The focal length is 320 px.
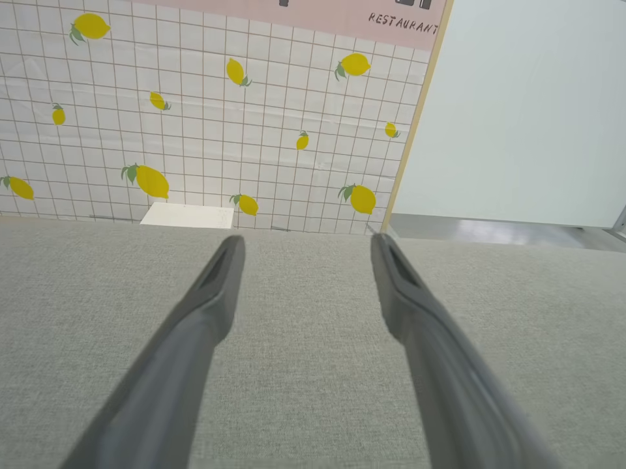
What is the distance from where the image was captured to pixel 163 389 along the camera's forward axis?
60mm

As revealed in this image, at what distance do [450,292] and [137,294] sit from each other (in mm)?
299

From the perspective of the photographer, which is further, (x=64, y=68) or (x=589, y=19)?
(x=589, y=19)

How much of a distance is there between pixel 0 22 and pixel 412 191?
1.174 meters

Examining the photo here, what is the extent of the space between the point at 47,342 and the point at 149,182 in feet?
2.217

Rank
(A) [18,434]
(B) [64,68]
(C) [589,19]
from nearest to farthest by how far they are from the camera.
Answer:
(A) [18,434] < (B) [64,68] < (C) [589,19]

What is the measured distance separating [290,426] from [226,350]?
69 millimetres

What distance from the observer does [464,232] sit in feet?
4.098

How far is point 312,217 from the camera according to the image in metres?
0.936

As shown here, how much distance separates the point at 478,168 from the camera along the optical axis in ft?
3.712

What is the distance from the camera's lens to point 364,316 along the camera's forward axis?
0.284m

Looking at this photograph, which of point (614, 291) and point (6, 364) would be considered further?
point (614, 291)

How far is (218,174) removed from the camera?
0.823 m

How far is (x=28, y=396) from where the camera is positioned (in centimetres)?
17.7

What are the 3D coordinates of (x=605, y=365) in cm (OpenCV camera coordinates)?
(25.2, 11.3, 28.1)

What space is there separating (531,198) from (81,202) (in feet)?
4.982

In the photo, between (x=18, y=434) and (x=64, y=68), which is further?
(x=64, y=68)

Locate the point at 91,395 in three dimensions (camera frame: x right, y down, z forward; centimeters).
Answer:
(-13.5, 9.9, 18.6)

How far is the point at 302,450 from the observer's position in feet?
0.601

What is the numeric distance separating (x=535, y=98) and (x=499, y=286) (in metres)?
0.978

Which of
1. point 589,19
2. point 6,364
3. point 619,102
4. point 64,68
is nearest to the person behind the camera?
point 6,364

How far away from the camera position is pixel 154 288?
27.1 cm

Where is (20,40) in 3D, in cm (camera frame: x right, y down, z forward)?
(-61.5, -40.8, 59.3)
